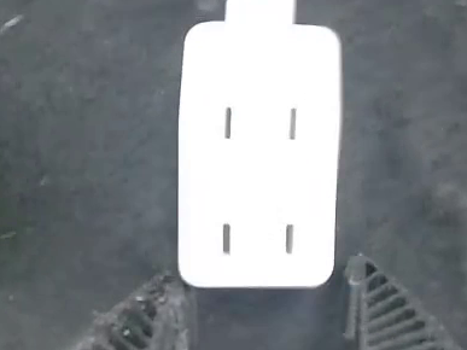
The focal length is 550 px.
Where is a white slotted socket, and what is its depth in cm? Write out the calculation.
Pixel: (261, 105)
Edge pixels: (179, 138), (339, 138)
Apparent span = 339 - 179 = 160 px
Physical span ≈ 3.1 cm
Distance = focal length * physical span / apparent span = 550 * 3.1 / 160 = 10.7 cm
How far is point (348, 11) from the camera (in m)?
0.116
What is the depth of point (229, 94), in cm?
10.4
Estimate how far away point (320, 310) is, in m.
0.127
